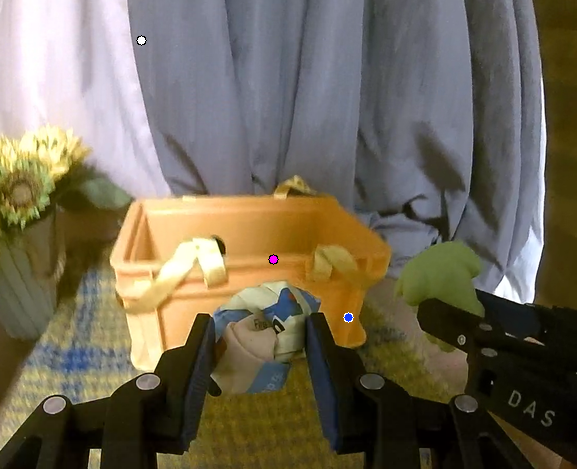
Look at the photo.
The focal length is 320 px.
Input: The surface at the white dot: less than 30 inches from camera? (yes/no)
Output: yes
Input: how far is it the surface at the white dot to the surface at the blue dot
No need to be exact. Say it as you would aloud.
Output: nineteen inches
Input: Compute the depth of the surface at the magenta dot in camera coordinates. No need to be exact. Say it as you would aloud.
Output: twelve inches
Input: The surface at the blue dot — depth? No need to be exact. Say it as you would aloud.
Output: fourteen inches
